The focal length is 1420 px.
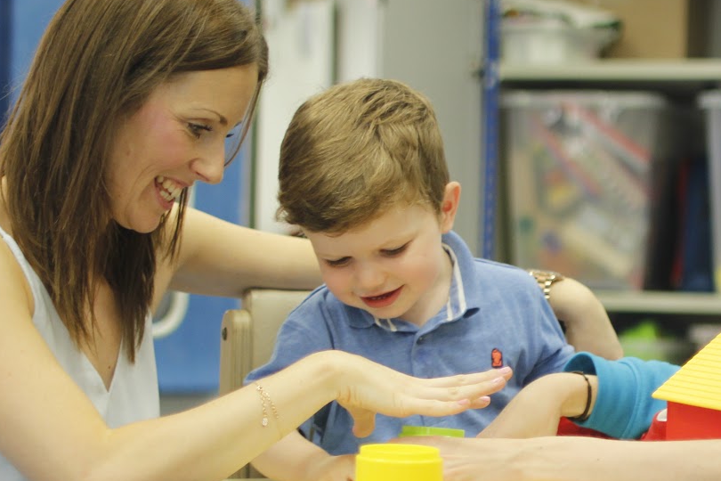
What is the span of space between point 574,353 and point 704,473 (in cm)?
48

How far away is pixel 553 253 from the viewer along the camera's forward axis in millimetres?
3787

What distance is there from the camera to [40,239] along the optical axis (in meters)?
1.45

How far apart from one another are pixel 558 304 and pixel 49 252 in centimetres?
75

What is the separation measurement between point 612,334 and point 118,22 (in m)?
0.88

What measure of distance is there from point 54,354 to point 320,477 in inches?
11.7

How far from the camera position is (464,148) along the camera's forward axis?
12.2ft

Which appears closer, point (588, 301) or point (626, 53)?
point (588, 301)

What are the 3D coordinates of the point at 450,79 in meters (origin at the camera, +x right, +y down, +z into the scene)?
(0.23, -0.41, 3.66)

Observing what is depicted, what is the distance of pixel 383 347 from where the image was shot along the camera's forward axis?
68.0 inches

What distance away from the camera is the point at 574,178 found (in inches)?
148

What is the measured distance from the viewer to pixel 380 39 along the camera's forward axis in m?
3.41

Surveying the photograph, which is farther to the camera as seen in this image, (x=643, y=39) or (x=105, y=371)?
(x=643, y=39)

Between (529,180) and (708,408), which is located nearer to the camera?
(708,408)

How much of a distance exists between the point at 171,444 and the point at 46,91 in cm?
39

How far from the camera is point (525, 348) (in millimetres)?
1775

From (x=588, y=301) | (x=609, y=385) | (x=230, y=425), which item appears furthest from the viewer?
(x=588, y=301)

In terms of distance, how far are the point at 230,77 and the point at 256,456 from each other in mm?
398

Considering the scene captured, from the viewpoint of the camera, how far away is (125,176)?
1.50 metres

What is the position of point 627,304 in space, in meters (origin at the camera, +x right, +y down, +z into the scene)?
(0.71, 0.17, 3.71)

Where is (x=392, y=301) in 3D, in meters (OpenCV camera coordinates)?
(0.04, 0.07, 1.69)

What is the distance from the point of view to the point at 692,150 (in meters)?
4.02

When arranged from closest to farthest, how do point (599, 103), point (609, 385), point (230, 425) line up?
point (230, 425), point (609, 385), point (599, 103)
